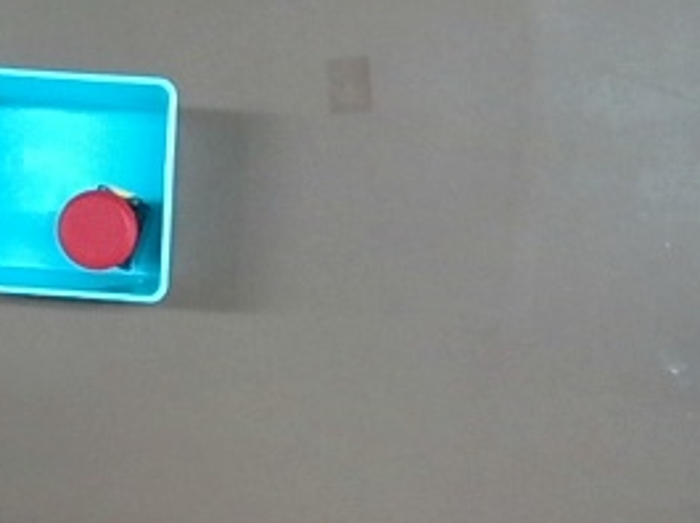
**How wide must the gripper open to fit around the red button? Answer in cm. Number only.**
3.8

**Camera distance of the red button? Answer in cm. Number only.**
49.4

